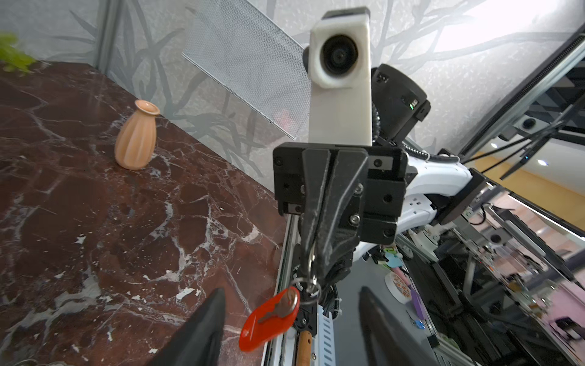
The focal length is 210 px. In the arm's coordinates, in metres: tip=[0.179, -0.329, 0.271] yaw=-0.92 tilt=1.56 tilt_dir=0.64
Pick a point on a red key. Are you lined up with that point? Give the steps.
Red key: pixel (269, 319)
Spot straight below the gripper: (289, 301)
Gap right in the picture ≈ 0.005 m (as if seen from straight overhead; perspective puts the point's pixel left of the landing spot)
Gap up in the picture ≈ 0.008 m (as if seen from straight overhead; perspective puts the point's pixel below the landing spot)
Picture right, in the arm's axes = (cos(yaw), sin(yaw)) = (cos(-0.92), sin(-0.92)) = (0.606, -0.796)
Picture up, in the arm's axes = (-sin(yaw), cos(yaw)) = (0.796, 0.606)
Move = gap right × picture right + gap up × picture up = 0.005 × (0.606, -0.796) + 0.008 × (0.796, 0.606) = (0.009, 0.001) m
New position = tip + move = (0.179, -0.329) + (0.009, 0.001) = (0.188, -0.328) m
Length of the move = √(0.009² + 0.001²) = 0.009 m
Lined up (within 0.02 m)? 0.009 < 0.02, so yes
